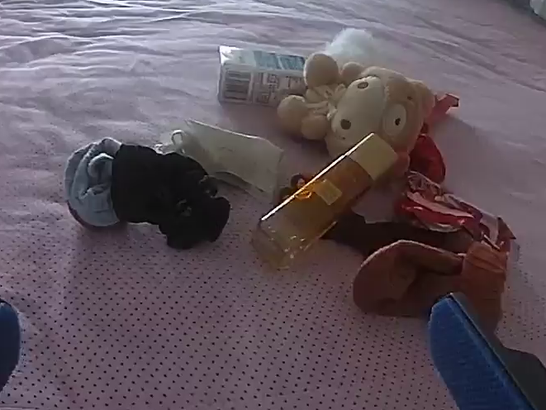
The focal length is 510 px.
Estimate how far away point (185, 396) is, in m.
0.22
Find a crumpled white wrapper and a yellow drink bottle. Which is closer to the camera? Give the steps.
Crumpled white wrapper: at (235, 157), depth: about 35.6 cm
Yellow drink bottle: at (326, 198), depth: about 30.5 cm
Depths: 30.5 < 35.6
Answer: yellow drink bottle
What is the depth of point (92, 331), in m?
0.24
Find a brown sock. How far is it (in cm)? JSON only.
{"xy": [421, 277], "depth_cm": 26.9}
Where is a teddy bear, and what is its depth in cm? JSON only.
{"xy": [359, 103], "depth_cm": 38.2}
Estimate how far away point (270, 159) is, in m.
0.36
